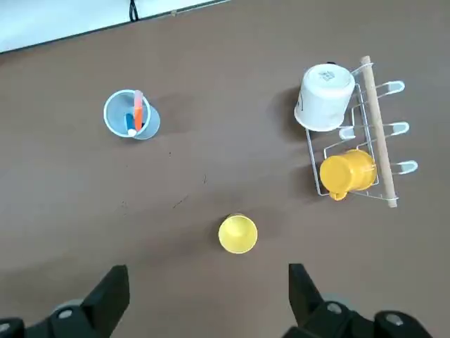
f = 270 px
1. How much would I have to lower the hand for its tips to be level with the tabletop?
458 millimeters
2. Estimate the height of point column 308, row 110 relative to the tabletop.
119 millimeters
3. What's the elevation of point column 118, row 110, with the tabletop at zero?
68 millimeters
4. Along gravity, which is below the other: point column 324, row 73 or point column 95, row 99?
point column 95, row 99
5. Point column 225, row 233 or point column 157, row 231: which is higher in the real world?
point column 225, row 233
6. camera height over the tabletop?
612 millimeters
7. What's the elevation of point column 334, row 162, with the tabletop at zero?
141 millimeters
